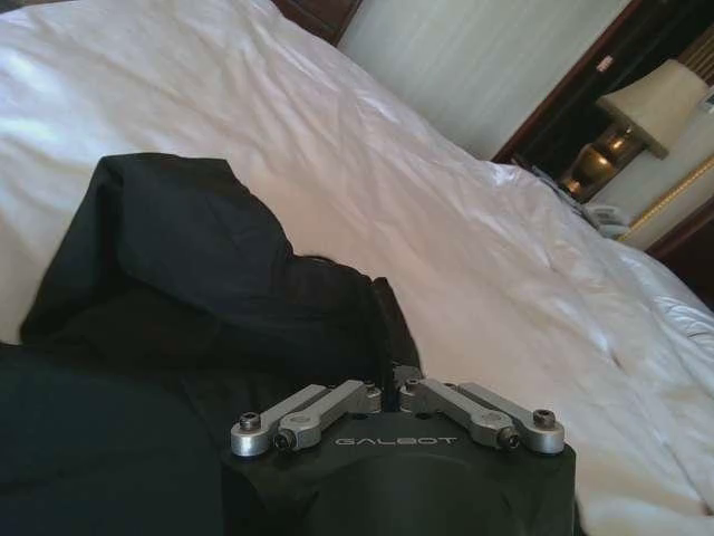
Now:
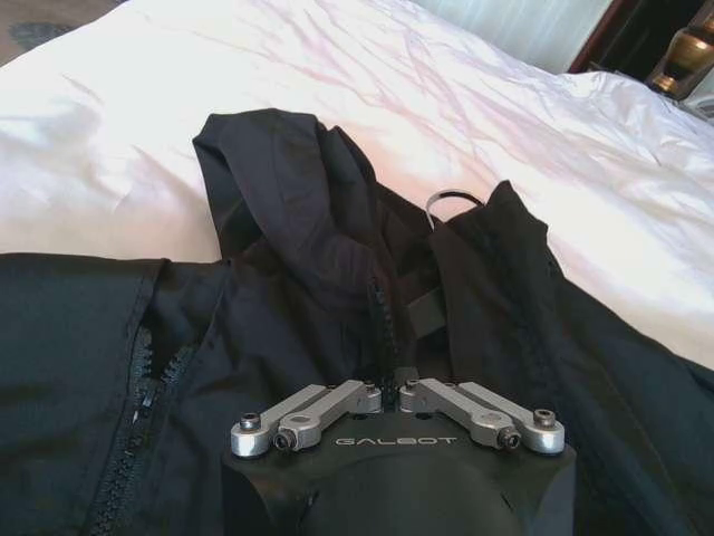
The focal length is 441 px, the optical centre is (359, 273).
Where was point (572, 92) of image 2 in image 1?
[490, 181]
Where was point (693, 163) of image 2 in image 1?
[576, 270]
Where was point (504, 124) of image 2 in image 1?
[413, 208]
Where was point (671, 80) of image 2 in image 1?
[576, 184]
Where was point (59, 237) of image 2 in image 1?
out of view
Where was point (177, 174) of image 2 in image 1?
[14, 224]
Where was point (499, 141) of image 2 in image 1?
[402, 226]
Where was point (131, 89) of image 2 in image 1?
out of view
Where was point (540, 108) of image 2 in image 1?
[454, 195]
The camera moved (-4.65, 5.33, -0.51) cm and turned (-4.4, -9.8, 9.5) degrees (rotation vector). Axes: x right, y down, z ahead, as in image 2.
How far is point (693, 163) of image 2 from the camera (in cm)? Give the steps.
Same point in image 1: (576, 270)
Lens distortion: small
Without the rotation = (576, 270) rotated by (4.4, 9.8, -9.5) degrees = (674, 187)
Parallax in y = 187 - 163 = 24 px
Pixels from centre = 187 - 273 = -86 px
Depth = (focal length · move down - pixels from centre · move ahead) / parallax = (441 · 5.33 - (-86) · (-0.51)) / 24 = (2350.53 - 43.86) / 24 = 2306.67 / 24 = 96.1 cm
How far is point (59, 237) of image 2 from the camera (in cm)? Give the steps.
Same point in image 1: out of view, so can't triangulate
Depth ≈ 24.7 cm
